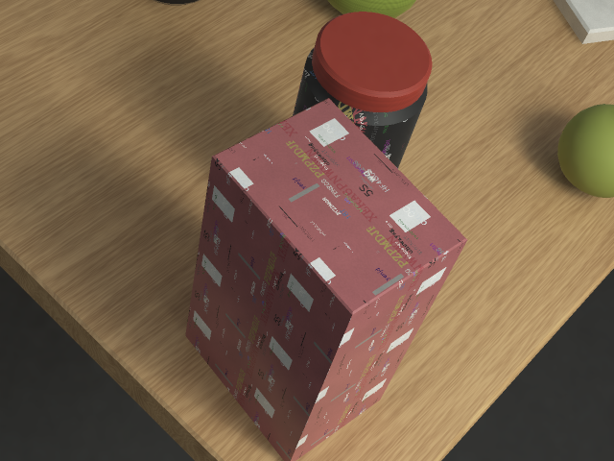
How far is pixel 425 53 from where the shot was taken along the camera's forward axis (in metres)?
0.495

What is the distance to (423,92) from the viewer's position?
1.650 ft

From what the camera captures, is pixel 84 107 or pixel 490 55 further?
pixel 490 55

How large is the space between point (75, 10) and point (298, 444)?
1.178 feet

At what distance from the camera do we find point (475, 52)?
28.22 inches

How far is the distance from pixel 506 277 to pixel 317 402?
0.673 ft

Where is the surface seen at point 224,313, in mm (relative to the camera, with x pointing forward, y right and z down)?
(478, -41, 41)

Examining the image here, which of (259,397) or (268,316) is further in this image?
(259,397)

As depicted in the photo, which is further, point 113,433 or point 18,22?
point 113,433

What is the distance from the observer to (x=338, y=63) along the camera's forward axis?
0.479 meters

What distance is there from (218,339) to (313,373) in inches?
3.46

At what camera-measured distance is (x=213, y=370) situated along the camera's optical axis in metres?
0.526

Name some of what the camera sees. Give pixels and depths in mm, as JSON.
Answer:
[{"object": "box", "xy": [313, 275], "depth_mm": 386}]

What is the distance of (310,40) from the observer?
2.273 ft

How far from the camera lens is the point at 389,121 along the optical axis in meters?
0.488

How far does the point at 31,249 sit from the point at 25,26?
18.3 cm

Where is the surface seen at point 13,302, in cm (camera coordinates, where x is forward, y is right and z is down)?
(125.4, -38.5, 9.4)

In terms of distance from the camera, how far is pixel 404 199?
41.3 centimetres
